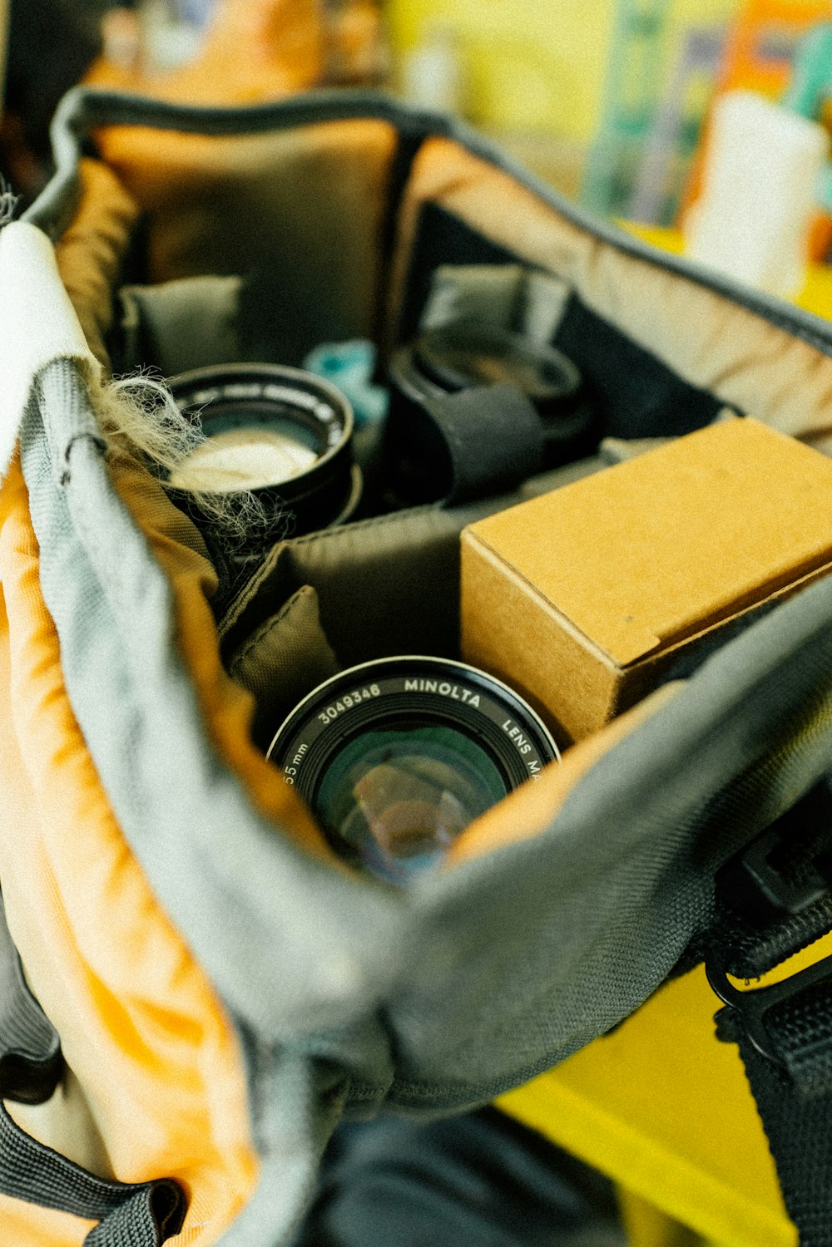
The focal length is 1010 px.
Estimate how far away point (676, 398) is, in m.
0.255
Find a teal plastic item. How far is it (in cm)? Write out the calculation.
Position in the image: (351, 376)
Edges: (326, 343), (383, 416)
Span in the image = sqrt((383 - 326)^2 + (416 - 343)^2) = 93 px
True span: about 3.1 cm
Distance from the camera = focal length * true span / span in the image = 1010 * 3.1 / 93 = 33.7 cm
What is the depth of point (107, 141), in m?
0.288
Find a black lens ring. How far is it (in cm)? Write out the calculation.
Position in the image: (409, 702)
Edges: (279, 727), (537, 715)
Span in the image = sqrt((537 - 279)^2 + (727 - 715)^2) = 258 px
True span: about 5.0 cm
Distance from the camera = focal length * true span / span in the image = 1010 * 5.0 / 258 = 19.6 cm
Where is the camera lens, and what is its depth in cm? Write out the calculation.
Position in the image: (408, 758)
Edges: (286, 781), (542, 726)
Span in the image = sqrt((542 - 286)^2 + (781 - 726)^2) = 262 px
True span: about 5.0 cm
Distance from the camera = focal length * true span / span in the image = 1010 * 5.0 / 262 = 19.3 cm
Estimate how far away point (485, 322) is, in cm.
29.7
